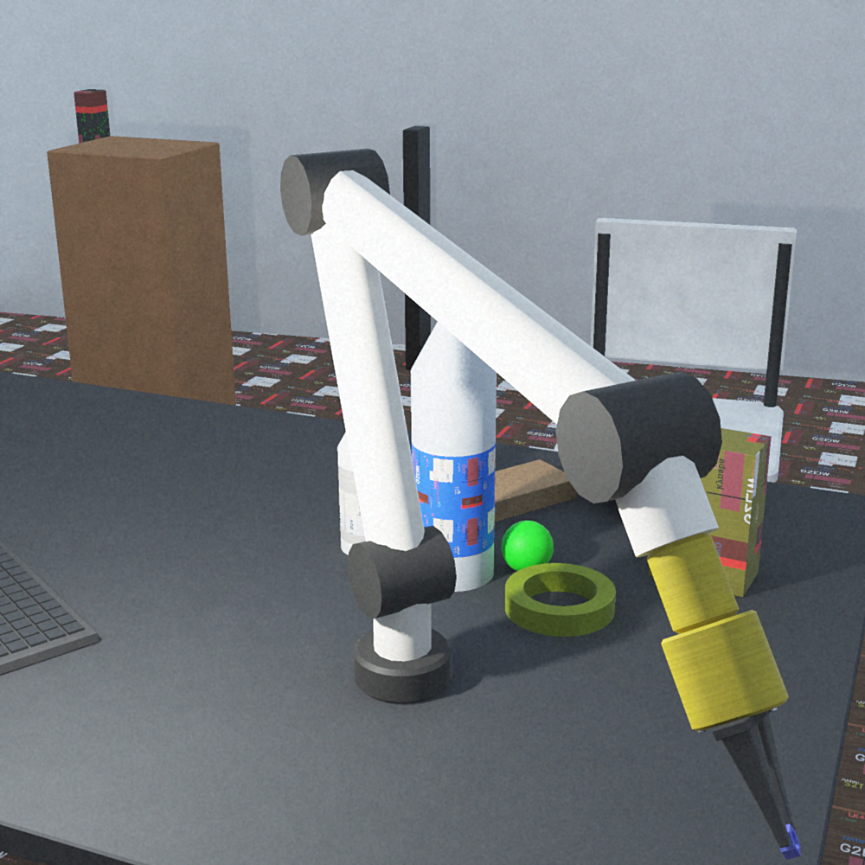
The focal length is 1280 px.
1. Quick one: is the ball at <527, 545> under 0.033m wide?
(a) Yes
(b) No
b
